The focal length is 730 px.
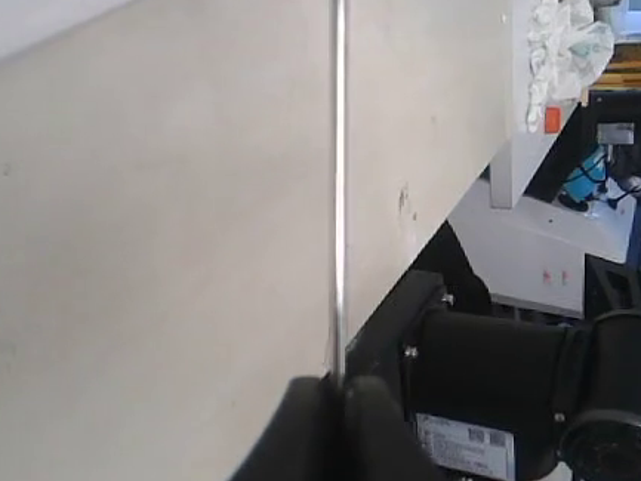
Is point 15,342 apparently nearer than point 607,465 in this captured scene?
Yes

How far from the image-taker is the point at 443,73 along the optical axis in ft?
1.802

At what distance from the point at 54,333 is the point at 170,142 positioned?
81 mm

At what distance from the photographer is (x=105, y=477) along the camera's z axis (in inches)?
9.63

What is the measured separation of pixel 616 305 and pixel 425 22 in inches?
46.83

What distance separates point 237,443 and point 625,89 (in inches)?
40.68

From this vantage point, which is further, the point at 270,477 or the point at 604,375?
the point at 604,375

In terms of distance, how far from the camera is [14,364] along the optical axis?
0.208m

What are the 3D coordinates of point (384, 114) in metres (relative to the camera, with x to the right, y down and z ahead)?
(0.039, -0.078, 0.448)

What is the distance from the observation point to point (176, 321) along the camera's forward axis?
27.3 centimetres

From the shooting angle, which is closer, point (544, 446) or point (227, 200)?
point (227, 200)

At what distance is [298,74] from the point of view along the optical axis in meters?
0.347

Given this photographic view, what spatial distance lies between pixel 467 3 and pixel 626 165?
93.7 centimetres

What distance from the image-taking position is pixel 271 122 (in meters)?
0.327

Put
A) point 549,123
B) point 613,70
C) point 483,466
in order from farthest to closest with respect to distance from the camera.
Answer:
point 613,70 → point 549,123 → point 483,466

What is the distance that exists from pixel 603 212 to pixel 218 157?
1.453 m

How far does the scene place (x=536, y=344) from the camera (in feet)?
1.390

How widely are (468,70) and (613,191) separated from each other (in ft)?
3.648

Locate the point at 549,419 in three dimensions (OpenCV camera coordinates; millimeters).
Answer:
(128, 100, 407)

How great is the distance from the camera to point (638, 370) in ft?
1.311

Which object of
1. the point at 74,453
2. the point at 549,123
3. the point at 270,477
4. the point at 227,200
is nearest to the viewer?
the point at 270,477

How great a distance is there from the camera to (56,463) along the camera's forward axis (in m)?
0.225

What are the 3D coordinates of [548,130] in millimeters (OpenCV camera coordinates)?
(288, -139, 919)
